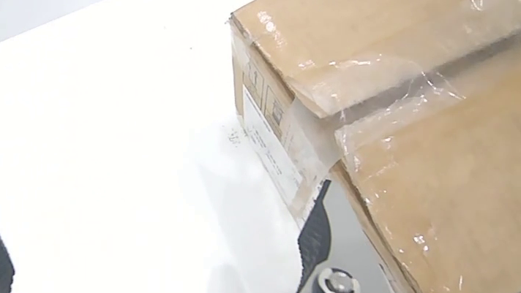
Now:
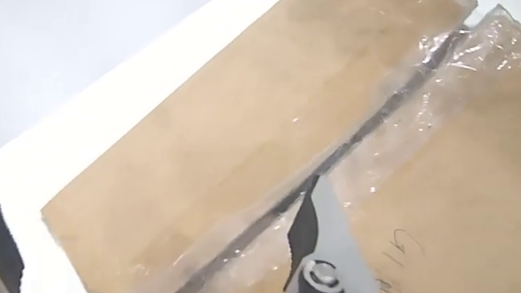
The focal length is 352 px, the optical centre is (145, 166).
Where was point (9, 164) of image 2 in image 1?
[129, 9]
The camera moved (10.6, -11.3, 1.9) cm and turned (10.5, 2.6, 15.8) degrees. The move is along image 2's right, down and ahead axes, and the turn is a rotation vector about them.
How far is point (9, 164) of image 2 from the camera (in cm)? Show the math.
Match in image 1: (129, 9)
Lens distortion: small
Corrected for the turn = (129, 9) rotated by (-10.5, -2.6, -15.8) degrees = (83, 92)
Disparity in x = 83 - 9 = 74 px
Pixels from centre = 83 - 145 = -62 px
Depth = (focal length * move right - pixels from centre * move ahead) / disparity = (352 * 10.6 - (-62) * 1.9) / 74 = (3731.2 - (-117.8)) / 74 = 3849 / 74 = 52.0 cm
